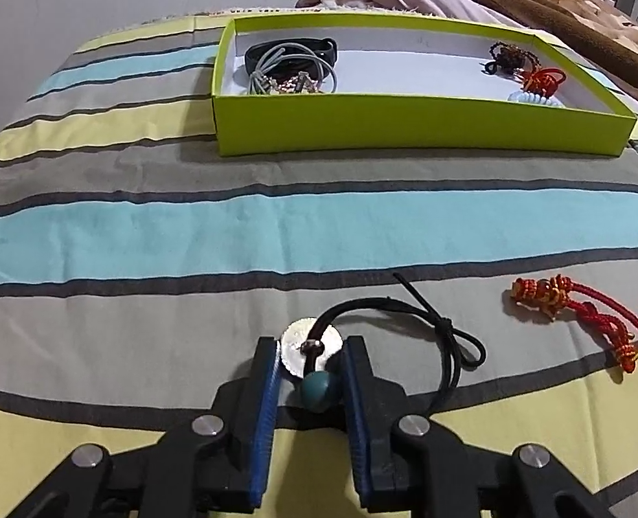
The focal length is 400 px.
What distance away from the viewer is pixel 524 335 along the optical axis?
0.14 m

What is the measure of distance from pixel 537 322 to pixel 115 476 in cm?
14.8

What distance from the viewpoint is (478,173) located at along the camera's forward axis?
19.4 cm

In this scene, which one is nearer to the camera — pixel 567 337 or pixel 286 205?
pixel 567 337

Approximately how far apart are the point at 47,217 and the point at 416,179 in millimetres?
184

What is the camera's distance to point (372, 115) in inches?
7.25

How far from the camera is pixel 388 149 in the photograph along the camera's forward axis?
0.20m

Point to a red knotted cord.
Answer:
[580, 313]

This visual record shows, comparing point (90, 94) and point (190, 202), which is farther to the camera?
point (90, 94)

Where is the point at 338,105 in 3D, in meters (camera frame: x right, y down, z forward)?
(0.009, -0.072, 0.178)

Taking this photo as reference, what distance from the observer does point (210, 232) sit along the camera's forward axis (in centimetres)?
16.2

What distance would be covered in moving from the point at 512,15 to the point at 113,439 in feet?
2.45

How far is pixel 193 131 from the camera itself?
211 mm

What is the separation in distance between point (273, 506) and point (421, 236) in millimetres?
119

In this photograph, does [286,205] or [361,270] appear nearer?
[361,270]

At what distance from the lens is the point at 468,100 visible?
0.594 ft

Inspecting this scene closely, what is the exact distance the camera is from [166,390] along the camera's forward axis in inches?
4.64

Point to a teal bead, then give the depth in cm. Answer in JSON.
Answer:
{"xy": [319, 388], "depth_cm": 11.4}

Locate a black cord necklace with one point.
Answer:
(444, 351)

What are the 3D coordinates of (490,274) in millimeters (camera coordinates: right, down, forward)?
(70, 7, 153)

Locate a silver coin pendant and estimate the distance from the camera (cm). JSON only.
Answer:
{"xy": [308, 351], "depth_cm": 12.7}

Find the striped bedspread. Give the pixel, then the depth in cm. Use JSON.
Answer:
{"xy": [250, 228], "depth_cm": 16.3}

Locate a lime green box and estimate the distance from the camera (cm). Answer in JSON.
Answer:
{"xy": [418, 125], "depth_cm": 19.1}
